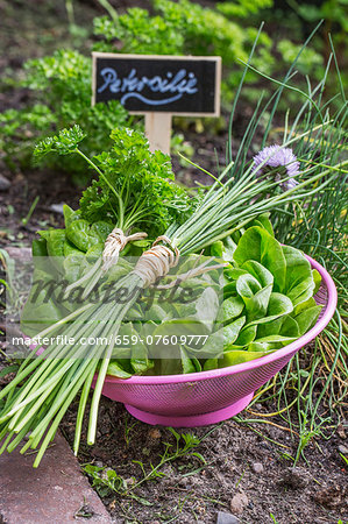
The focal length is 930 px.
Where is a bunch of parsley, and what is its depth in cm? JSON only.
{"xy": [126, 182], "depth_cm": 74.6}
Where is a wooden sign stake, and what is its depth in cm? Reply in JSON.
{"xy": [158, 131], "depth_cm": 102.9}
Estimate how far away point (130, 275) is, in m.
0.723
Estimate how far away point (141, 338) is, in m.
0.716
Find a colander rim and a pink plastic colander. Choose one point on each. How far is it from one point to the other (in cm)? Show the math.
Colander rim: pixel (256, 361), depth: about 69.1 cm
Pink plastic colander: pixel (212, 384), depth: about 69.1 cm
Difference in the image plane: about 3.7 cm
Depth difference = 69.1 - 69.1 = 0.0 cm
Total distance = sqrt(difference in the image plane^2 + depth difference^2) = sqrt(3.7^2 + 0.0^2) = 3.7 cm
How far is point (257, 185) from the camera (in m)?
0.806
